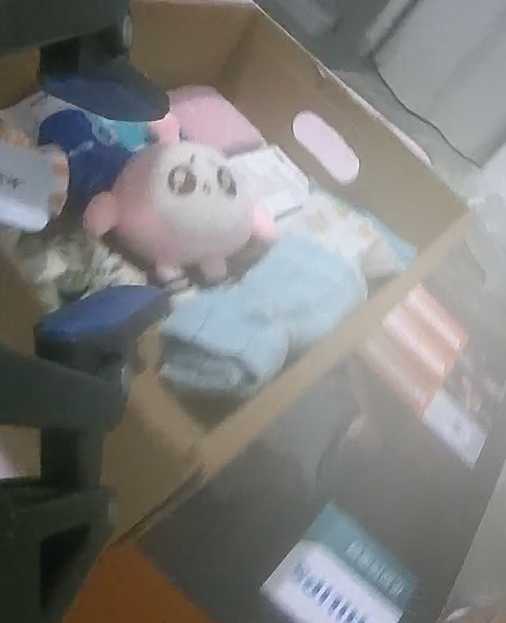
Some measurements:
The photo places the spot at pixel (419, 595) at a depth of 45.5 cm.
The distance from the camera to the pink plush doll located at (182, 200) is 40.7 cm.
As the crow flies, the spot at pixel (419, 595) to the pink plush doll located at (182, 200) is 36.8 cm.
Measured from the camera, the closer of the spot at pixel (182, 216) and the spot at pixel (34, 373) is the spot at pixel (34, 373).
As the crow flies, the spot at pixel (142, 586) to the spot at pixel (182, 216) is 24.8 cm.
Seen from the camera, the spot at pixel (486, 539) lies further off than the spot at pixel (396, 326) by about 13.5 cm.
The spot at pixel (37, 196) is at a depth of 33.9 cm.
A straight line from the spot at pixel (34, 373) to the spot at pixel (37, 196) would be 29.4 cm long.
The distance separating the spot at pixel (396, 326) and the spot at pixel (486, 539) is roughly 40.1 cm.
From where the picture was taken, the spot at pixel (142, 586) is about 34.9 cm away.
